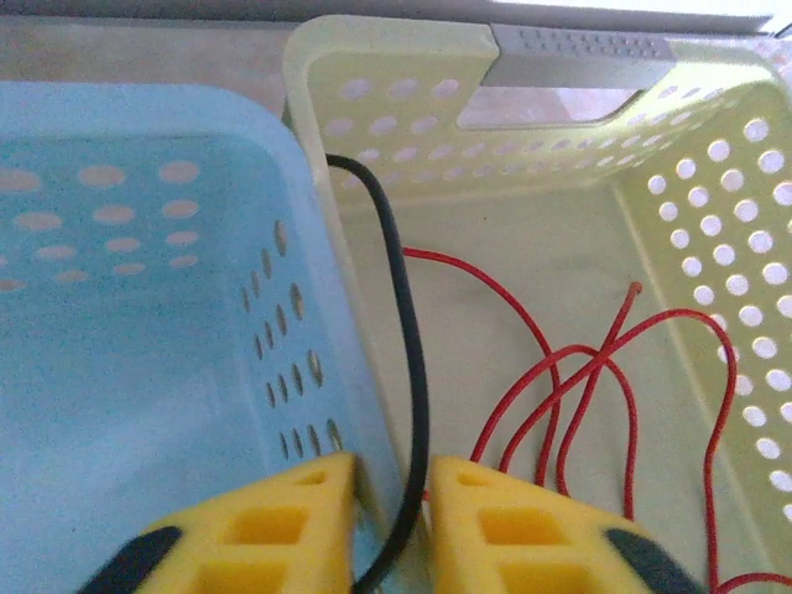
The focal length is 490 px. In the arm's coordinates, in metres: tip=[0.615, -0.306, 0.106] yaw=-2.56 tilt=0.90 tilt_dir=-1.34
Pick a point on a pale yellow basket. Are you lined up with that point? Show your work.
Pale yellow basket: at (408, 87)
Where the gripper would land, going straight down: (392, 478)
Error right in the image ~ 0.008 m
Error up in the image ~ 0.106 m
Image right, in the arm's axes = (cos(yaw), sin(yaw)) = (cos(-2.56), sin(-2.56)) = (-0.836, -0.549)
Image up, in the arm's axes = (-sin(yaw), cos(yaw)) = (0.549, -0.836)
Move = error right * image right + error up * image up = 0.008 * (-0.836, -0.549) + 0.106 * (0.549, -0.836) = (0.052, -0.093) m
Goal = tip + move = (0.615, -0.306) + (0.052, -0.093) = (0.667, -0.399) m
Distance to move = sqrt(0.052**2 + (-0.093)**2) = 0.107 m
Lined up (within 0.02 m)? 0.107 >= 0.02, so no
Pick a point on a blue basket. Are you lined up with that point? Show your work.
Blue basket: at (149, 309)
Where the gripper would land, going straight down: (392, 478)
Error right in the image ~ -0.053 m
Error up in the image ~ 0.052 m
Image right, in the arm's axes = (cos(yaw), sin(yaw)) = (cos(-2.56), sin(-2.56)) = (-0.836, -0.549)
Image up, in the arm's axes = (-sin(yaw), cos(yaw)) = (0.549, -0.836)
Move = error right * image right + error up * image up = -0.053 * (-0.836, -0.549) + 0.052 * (0.549, -0.836) = (0.073, -0.014) m
Goal = tip + move = (0.615, -0.306) + (0.073, -0.014) = (0.688, -0.320) m
Distance to move = sqrt(0.073**2 + (-0.014)**2) = 0.074 m
Lined up (within 0.02 m)? 0.074 >= 0.02, so no
